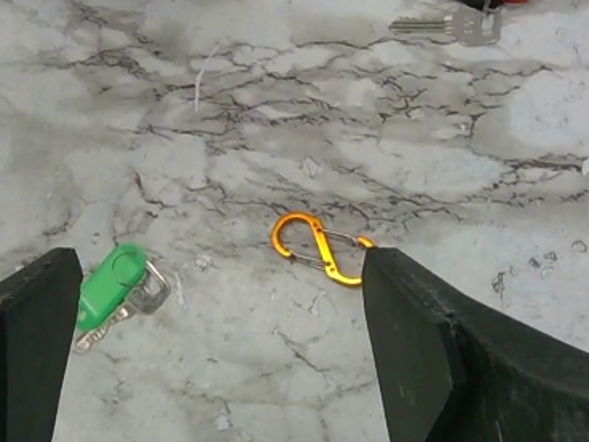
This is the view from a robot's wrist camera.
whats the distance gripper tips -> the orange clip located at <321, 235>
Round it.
About 14 centimetres.

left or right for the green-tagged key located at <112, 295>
Left.

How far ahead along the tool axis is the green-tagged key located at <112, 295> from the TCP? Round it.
About 7 centimetres.

